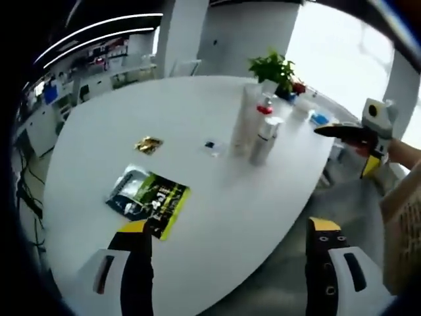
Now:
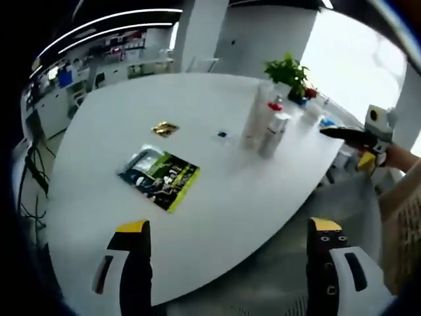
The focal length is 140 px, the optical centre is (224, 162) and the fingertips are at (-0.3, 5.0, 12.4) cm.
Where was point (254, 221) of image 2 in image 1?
[252, 238]
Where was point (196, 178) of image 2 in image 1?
[186, 200]
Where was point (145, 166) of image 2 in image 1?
[131, 190]
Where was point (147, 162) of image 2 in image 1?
[133, 186]
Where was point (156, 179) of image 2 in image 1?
[144, 204]
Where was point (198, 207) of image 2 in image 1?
[192, 231]
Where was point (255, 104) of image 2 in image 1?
[242, 108]
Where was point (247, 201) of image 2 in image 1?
[242, 218]
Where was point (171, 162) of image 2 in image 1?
[158, 184]
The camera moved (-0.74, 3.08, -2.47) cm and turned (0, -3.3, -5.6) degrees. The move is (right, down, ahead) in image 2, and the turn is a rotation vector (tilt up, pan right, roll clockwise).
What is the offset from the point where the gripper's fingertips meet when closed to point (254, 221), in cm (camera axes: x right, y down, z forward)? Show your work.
Same point in image 1: (252, 238)
Lens distortion: too large to triangulate
Estimated depth: about 24.0 cm
Right of the camera: about 5.7 cm
Down from the camera: about 11.1 cm
Offset = (right, down, depth) - fingertips = (5.7, 11.1, 24.0) - (-0.3, 5.0, 12.4) = (6.0, 6.1, 11.6) cm
Between the fingers? no
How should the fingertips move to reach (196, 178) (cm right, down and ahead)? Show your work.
Same point in image 1: (186, 200)
Lens distortion: small
Without the rotation = (186, 200) rotated by (0, 3.3, 5.6) degrees = (191, 196)
Disparity in y = 196 - 178 = 18 px
Pixels from centre = 196 - 162 = 34 px
Depth = (focal length * move down - pixels from centre * move ahead) / disparity = (140 * 3.08 - 34 * (-2.47)) / 18 = (431.2 - (-83.98)) / 18 = 515.18 / 18 = 28.6 cm
Right of the camera: about -5.8 cm
Down from the camera: about 3.5 cm
Offset = (right, down, depth) - fingertips = (-5.8, 3.5, 28.6) - (-0.3, 5.0, 12.4) = (-5.5, -1.5, 16.2) cm
Between the fingers? no
